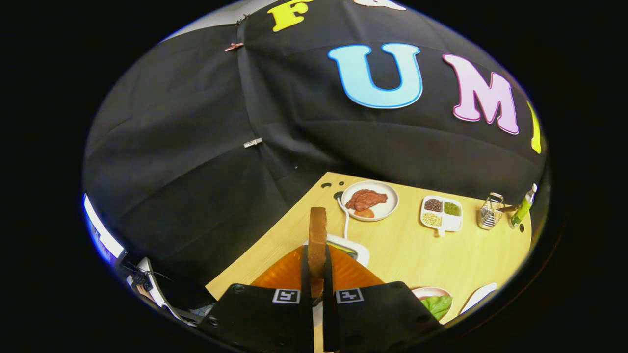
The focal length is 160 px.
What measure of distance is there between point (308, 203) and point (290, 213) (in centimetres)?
8.6

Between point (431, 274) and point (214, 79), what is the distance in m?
1.174

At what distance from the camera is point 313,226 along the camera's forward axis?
0.422 feet

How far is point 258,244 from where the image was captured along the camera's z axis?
47.0cm

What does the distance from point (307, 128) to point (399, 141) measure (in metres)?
0.434

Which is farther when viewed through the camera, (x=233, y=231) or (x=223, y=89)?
(x=233, y=231)

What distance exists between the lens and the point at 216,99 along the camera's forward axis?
54.7 centimetres

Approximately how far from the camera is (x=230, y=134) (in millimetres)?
675

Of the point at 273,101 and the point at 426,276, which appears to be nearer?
the point at 426,276

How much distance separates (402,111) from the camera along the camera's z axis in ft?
1.535

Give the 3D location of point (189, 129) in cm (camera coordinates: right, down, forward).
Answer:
(-56.2, -26.6, 49.0)

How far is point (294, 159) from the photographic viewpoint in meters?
0.910

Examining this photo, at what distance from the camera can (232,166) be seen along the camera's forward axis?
0.713m

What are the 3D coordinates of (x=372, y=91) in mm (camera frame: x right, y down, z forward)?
(195, -382, 475)

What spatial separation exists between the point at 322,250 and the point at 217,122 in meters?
0.785

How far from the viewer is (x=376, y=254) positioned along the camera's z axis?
15.04 inches

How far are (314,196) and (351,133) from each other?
0.348m

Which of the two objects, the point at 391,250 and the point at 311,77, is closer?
the point at 391,250

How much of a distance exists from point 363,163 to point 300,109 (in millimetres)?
415

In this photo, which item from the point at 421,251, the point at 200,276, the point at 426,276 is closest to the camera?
the point at 426,276

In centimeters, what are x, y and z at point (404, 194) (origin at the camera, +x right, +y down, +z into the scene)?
(33.6, 5.1, 56.8)

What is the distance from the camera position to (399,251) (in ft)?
1.206

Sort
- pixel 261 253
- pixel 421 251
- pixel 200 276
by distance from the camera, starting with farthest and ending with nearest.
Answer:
pixel 200 276 > pixel 261 253 > pixel 421 251
